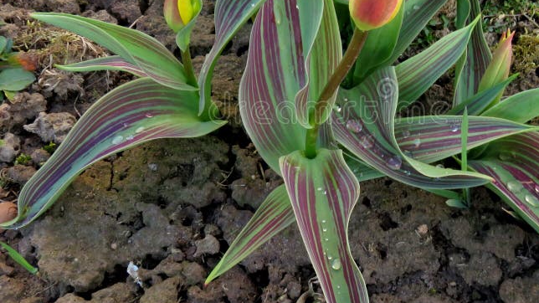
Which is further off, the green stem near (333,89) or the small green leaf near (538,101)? The small green leaf
